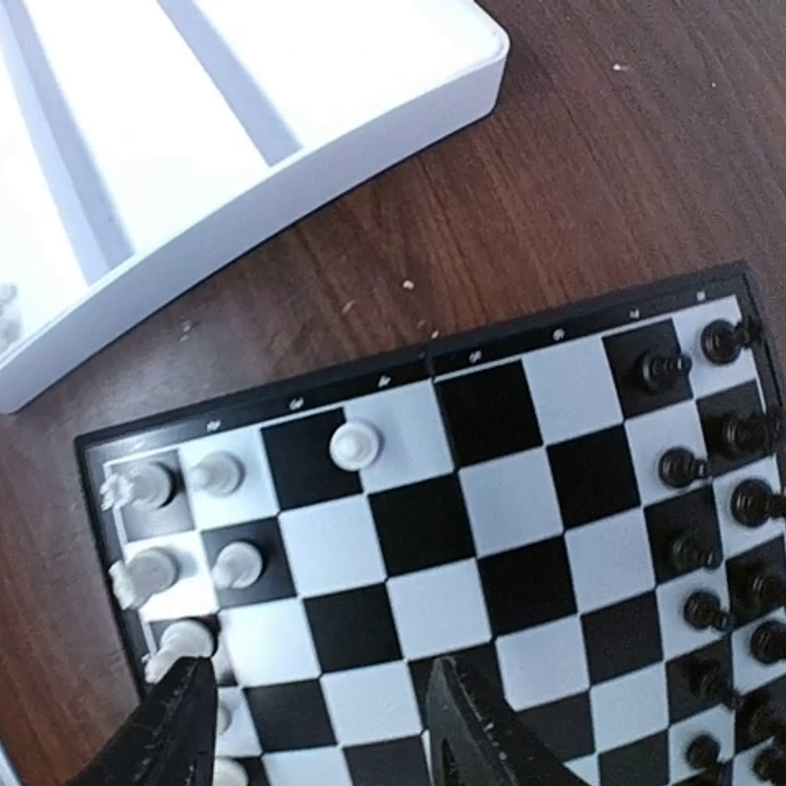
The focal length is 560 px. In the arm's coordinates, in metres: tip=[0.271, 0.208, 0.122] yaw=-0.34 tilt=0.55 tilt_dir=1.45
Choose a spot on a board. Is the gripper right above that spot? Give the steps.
Board: at (504, 534)
Where the gripper would land: (360, 580)
Gap right in the image ≈ 0.050 m
Gap up in the image ≈ 0.014 m
Image right, in the arm's axes = (cos(yaw), sin(yaw)) = (cos(-0.34), sin(-0.34)) = (0.943, -0.333)
Image up, in the arm's axes = (-sin(yaw), cos(yaw)) = (0.333, 0.943)
Move = gap right · image right + gap up · image up = 0.050 · (0.943, -0.333) + 0.014 · (0.333, 0.943) = (0.052, -0.003) m
New position = tip + move = (0.271, 0.208) + (0.052, -0.003) = (0.323, 0.205) m
Length of the move = √(0.052² + (-0.003)²) = 0.052 m
Lined up (within 0.02 m)? 0.052 ≥ 0.02, so no
